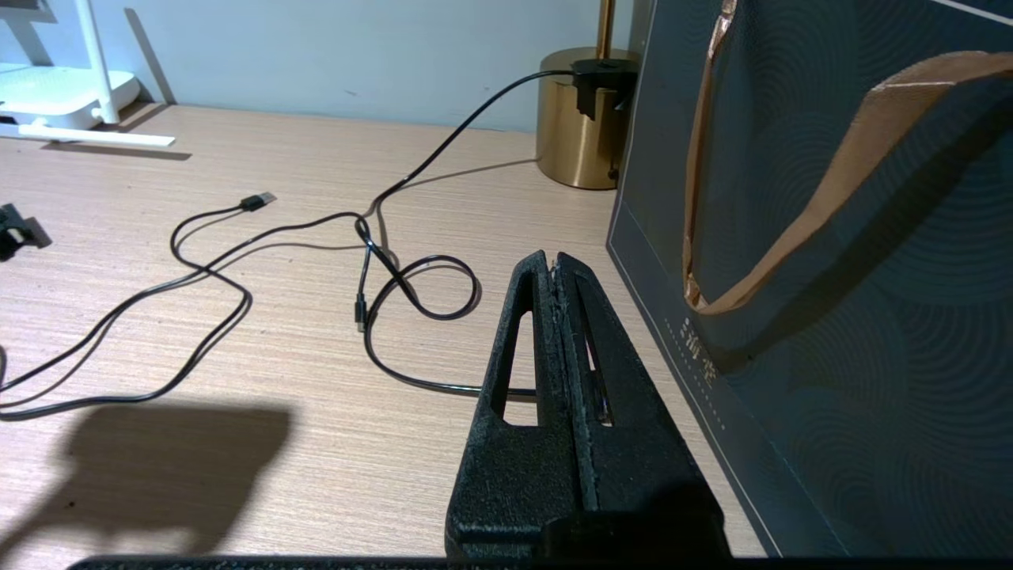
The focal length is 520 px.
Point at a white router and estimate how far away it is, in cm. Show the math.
Pixel: (58, 100)
Edges: (19, 137), (124, 72)
Span in pixels = sqrt((124 - 19)**2 + (137 - 72)**2) = 123 px
Physical span ~ 13.5 cm
Distance = focal length * physical span / span in pixels = 520 * 13.5 / 123 = 57.1 cm
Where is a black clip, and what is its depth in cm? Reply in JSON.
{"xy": [22, 232], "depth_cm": 43.6}
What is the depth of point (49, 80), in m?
0.599
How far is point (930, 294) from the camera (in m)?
0.165
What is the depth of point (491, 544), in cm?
6.6
